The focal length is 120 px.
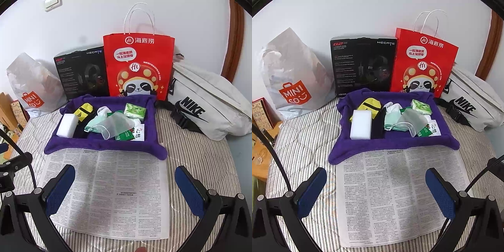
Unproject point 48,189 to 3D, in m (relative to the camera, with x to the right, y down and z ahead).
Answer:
(-0.054, 0.043, 0.061)

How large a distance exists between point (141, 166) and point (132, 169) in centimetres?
2.5

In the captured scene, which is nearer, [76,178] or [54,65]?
[76,178]

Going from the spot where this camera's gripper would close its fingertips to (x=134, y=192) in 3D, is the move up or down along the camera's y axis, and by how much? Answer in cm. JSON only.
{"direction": "down", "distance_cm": 11.8}

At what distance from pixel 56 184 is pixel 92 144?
0.266 meters

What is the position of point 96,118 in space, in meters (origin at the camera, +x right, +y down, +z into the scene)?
(-0.097, -0.026, 0.380)

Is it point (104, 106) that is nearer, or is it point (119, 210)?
point (119, 210)

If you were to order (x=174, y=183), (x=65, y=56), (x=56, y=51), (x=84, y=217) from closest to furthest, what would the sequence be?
(x=84, y=217)
(x=174, y=183)
(x=65, y=56)
(x=56, y=51)

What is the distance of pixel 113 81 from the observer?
42.4 centimetres

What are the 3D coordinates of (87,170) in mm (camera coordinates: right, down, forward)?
(-106, 121, 298)

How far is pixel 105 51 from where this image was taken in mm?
339

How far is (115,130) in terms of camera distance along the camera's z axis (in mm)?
358

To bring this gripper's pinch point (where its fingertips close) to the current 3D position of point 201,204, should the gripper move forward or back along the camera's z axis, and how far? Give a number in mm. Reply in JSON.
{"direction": "back", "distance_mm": 74}

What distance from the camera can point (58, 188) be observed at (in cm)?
7.0

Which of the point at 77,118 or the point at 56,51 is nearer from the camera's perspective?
the point at 77,118

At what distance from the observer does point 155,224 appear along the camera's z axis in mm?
195

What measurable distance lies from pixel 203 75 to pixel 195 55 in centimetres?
19.7

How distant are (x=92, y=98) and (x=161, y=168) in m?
0.364

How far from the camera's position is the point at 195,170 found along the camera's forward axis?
280 millimetres

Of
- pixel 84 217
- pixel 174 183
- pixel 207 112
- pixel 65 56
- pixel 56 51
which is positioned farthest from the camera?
pixel 56 51

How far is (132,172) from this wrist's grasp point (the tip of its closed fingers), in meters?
0.182

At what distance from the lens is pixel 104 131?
12.99 inches

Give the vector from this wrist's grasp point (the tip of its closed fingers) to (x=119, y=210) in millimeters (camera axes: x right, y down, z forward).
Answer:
(-14, 152, 96)

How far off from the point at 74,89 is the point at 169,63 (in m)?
0.387

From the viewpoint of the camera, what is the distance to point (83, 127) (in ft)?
1.302

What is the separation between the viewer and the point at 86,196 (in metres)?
0.247

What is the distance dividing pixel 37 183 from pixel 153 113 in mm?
443
